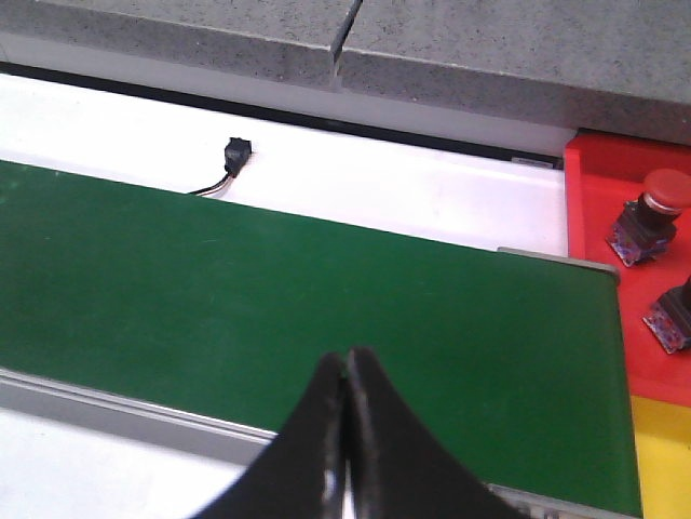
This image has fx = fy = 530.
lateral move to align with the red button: 0.229 m right
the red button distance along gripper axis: 0.280 m
